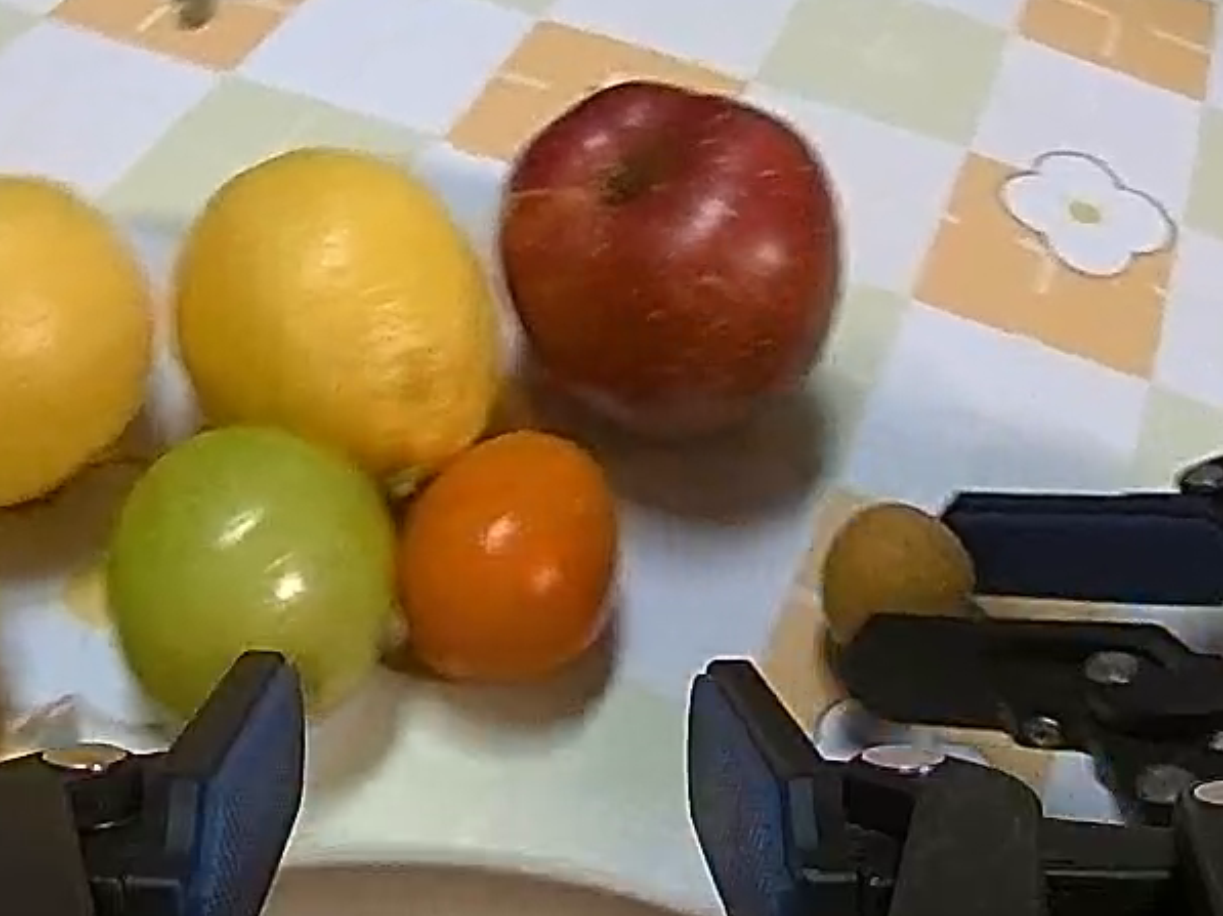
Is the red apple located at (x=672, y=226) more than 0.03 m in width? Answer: Yes.
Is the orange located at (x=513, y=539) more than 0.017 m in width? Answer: Yes.
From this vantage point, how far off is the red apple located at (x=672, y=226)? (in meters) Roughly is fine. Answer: ~0.25 m.
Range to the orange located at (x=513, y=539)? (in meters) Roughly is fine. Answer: ~0.24 m.
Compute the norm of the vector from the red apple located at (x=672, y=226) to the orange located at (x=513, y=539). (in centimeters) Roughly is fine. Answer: ~6 cm.
